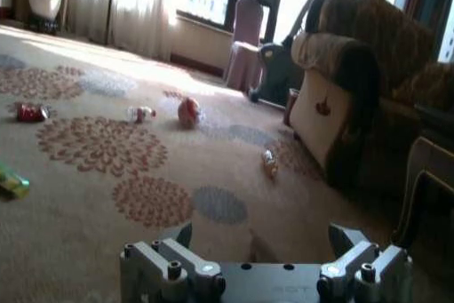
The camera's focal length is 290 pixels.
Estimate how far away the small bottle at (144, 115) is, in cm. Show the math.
Physical size ≈ 17.6 cm
Edge pixels: (127, 115), (155, 115)
Apparent size = 155 - 127 = 28 px
Depth = focal length · physical size / apparent size = 290 · 17.6 / 28 = 182.3 cm
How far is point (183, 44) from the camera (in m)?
3.95
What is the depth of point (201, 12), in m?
4.07
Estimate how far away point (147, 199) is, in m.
1.09
